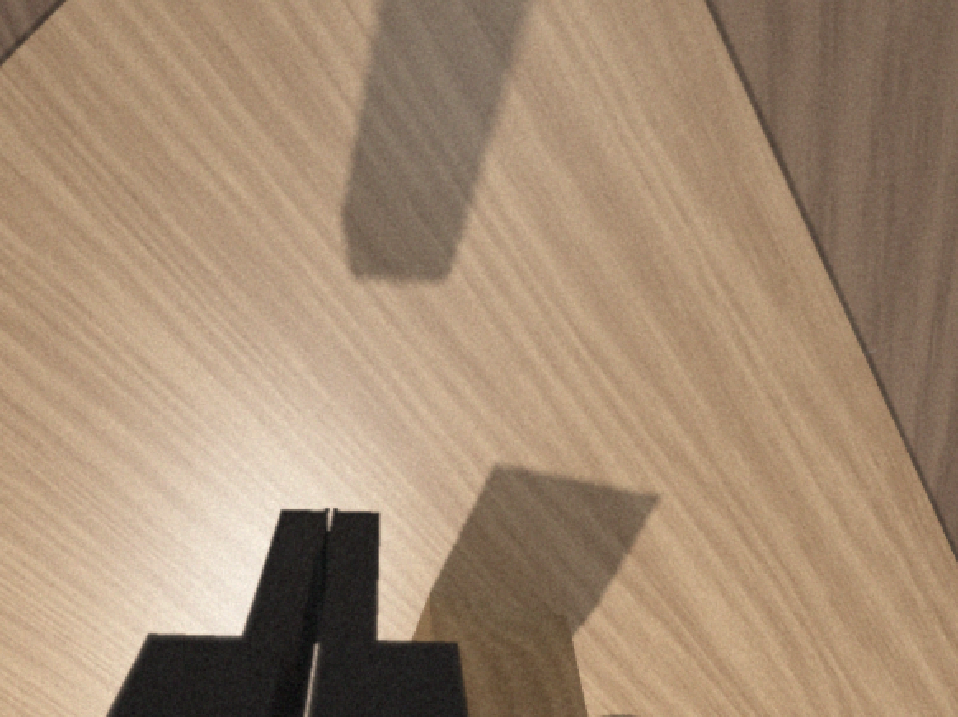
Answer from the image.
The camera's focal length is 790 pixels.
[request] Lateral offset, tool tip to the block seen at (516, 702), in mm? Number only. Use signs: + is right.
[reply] 45
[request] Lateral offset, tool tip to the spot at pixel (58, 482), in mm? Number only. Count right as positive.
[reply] -75
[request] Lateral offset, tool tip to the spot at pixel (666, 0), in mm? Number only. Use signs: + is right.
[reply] 61
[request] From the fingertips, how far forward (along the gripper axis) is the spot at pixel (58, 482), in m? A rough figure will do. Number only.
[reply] 0.04
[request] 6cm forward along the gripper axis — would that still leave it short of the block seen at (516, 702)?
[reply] no
